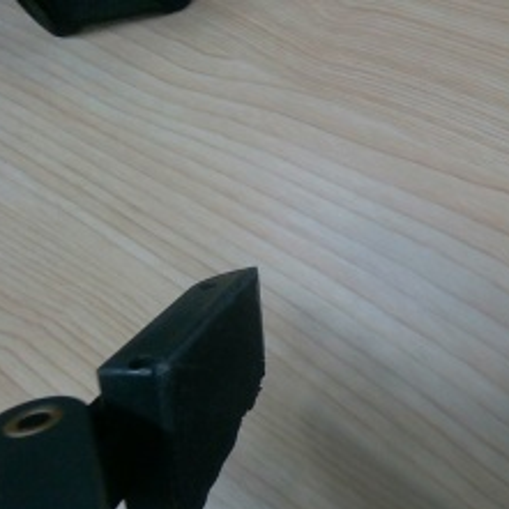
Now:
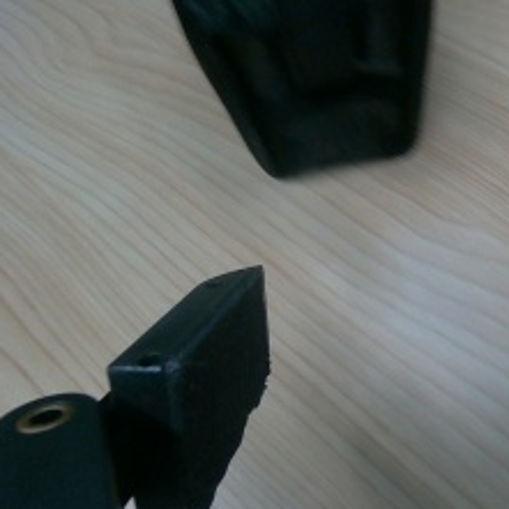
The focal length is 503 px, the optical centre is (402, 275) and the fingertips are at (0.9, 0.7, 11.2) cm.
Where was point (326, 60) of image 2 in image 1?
out of view
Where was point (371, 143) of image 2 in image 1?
[150, 1]
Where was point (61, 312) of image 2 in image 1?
out of view
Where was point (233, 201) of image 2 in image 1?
[12, 56]
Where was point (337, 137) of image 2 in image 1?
out of view
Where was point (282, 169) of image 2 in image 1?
[62, 27]
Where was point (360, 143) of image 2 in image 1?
[139, 2]
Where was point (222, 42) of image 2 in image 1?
out of view
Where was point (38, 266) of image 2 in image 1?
out of view
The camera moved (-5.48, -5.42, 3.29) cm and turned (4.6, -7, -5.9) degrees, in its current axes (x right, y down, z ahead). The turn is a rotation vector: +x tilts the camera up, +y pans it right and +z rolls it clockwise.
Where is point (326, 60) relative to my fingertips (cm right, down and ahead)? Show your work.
In image 1: out of view, so can't triangulate
Depth by eye ≈ 14.8 cm
Right of the camera = (x - centre x) · depth / focal length = (326 - 402) · 14.8 / 503 = -2.2 cm
Down from the camera = (y - centre y) · depth / focal length = (60 - 275) · 14.8 / 503 = -6.3 cm
From the fingertips = (right, down, depth) - fingertips = (-2.2, -6.3, 14.8) - (0.9, 0.7, 11.2) = (-3.1, -7.0, 3.6) cm
Would the fingertips close on that exact spot? no
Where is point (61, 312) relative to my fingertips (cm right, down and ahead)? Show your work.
In image 1: out of view, so can't triangulate
Depth by eye ≈ 15.7 cm
Right of the camera ≈ -10.8 cm
Down from the camera ≈ 1.1 cm
From the fingertips = (right, down, depth) - fingertips = (-10.8, 1.1, 15.7) - (0.9, 0.7, 11.2) = (-11.7, 0.4, 4.5) cm
Would the fingertips close on that exact spot? no
